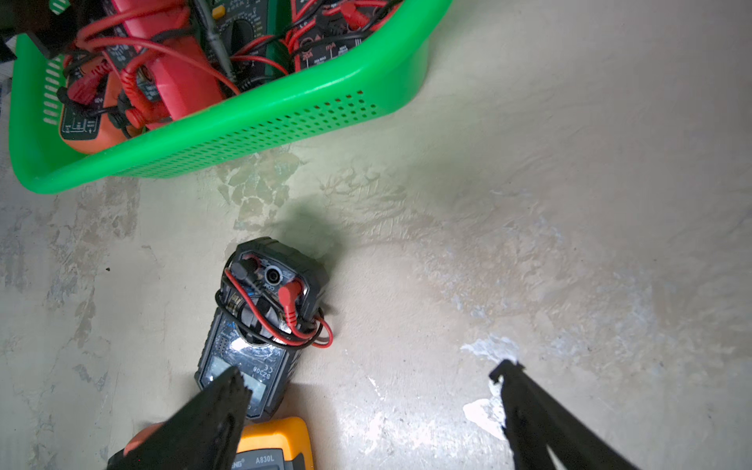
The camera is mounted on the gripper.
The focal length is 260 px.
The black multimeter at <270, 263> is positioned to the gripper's left.
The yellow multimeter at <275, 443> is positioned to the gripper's left.
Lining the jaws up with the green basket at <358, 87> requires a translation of 0.7 centimeters to the left and 8.9 centimeters up.
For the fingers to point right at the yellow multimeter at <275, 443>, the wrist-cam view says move down.
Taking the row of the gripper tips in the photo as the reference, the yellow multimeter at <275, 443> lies below it.
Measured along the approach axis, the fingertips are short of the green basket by 6.8 centimeters.
